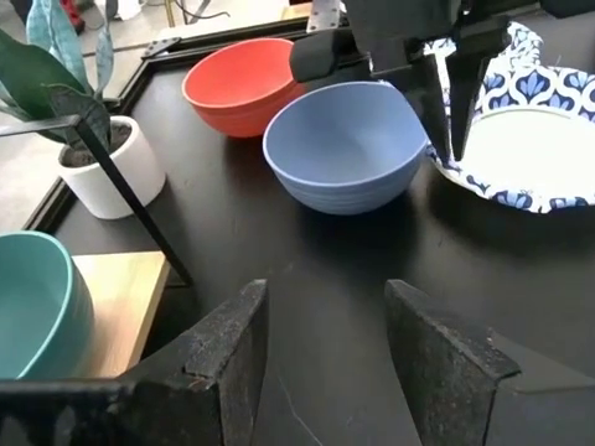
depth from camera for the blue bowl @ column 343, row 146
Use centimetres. approx. 42.0 centimetres
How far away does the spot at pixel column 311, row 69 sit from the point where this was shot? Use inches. approx. 10.4 inches
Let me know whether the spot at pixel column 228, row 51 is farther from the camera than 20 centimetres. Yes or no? yes
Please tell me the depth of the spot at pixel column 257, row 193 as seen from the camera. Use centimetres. approx. 42.8 centimetres
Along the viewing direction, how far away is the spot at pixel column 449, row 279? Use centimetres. approx. 31.4 centimetres
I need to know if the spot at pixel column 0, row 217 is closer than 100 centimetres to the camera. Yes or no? no
